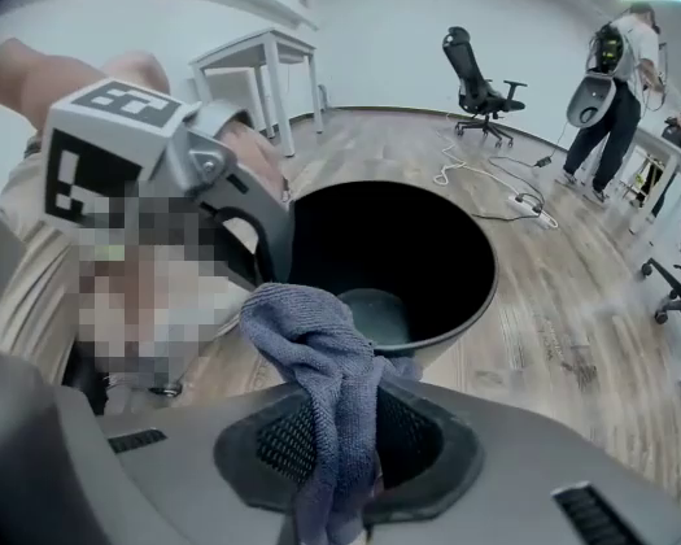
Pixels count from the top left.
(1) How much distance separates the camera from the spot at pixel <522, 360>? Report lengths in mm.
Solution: Somewhere near 291 mm.
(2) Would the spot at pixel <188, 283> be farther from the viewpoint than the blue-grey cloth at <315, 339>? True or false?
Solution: True.
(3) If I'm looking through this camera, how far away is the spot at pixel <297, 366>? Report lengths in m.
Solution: The spot at pixel <297, 366> sits about 0.088 m away.
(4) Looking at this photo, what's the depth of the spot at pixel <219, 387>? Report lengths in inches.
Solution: That's 12.5 in.
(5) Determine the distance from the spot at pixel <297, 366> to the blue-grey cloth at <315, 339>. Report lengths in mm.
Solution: roughly 16 mm
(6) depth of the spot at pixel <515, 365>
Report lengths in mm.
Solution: The camera is 287 mm from the spot at pixel <515, 365>.
